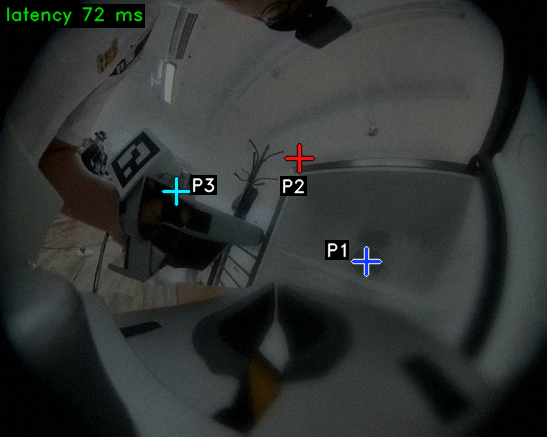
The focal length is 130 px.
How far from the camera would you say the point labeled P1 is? 0.33 metres
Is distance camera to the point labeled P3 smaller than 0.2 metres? Yes
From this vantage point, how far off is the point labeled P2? 4.44 metres
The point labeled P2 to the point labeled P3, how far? 4.95 metres
